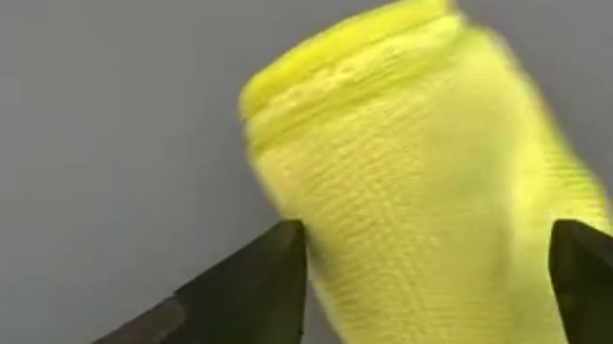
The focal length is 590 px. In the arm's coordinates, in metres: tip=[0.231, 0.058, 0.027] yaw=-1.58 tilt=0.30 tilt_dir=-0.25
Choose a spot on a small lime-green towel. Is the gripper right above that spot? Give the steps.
Small lime-green towel: pixel (408, 148)
Going straight down, the gripper lands at: (428, 250)
Offset right in the image ≈ -0.004 m
Offset up in the image ≈ 0.019 m
Image right, in the arm's axes = (cos(yaw), sin(yaw)) = (cos(-1.58), sin(-1.58)) = (-0.009, -1.000)
Image up, in the arm's axes = (-sin(yaw), cos(yaw)) = (1.000, -0.009)
Move = offset right × image right + offset up × image up = -0.004 × (-0.009, -1.000) + 0.019 × (1.000, -0.009) = (0.019, 0.004) m
Target = tip + move = (0.231, 0.058) + (0.019, 0.004) = (0.250, 0.062) m
Length of the move = √(0.019² + 0.004²) = 0.019 m
Lined up (within 0.02 m)? 0.019 < 0.02, so yes
